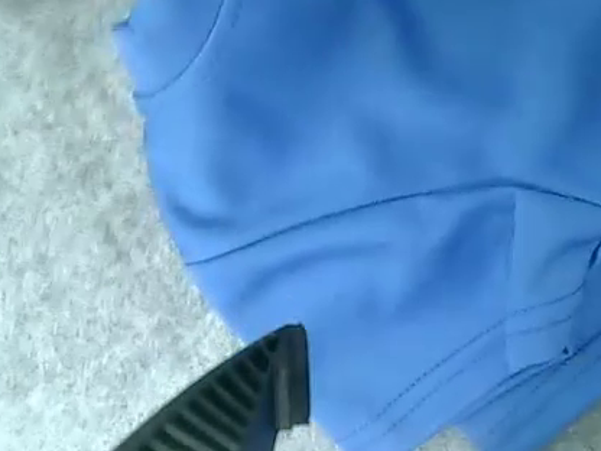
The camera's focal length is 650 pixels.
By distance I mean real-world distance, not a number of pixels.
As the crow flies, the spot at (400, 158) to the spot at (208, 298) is 81 mm.
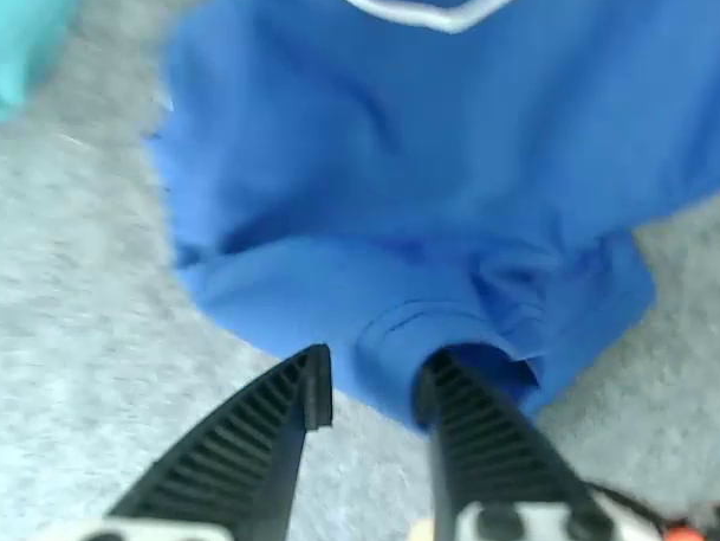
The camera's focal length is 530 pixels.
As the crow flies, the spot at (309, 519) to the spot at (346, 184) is 164 mm.
